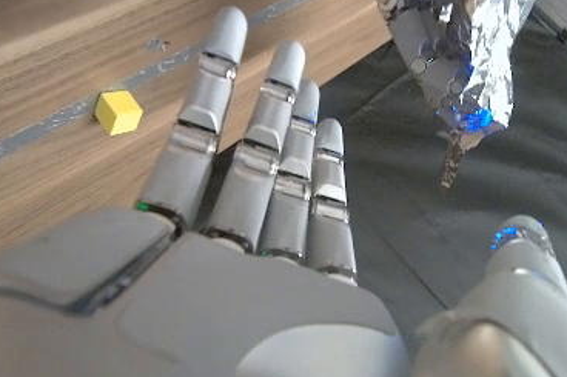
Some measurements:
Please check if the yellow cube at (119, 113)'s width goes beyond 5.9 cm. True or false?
false

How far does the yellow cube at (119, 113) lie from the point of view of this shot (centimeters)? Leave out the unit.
30.3

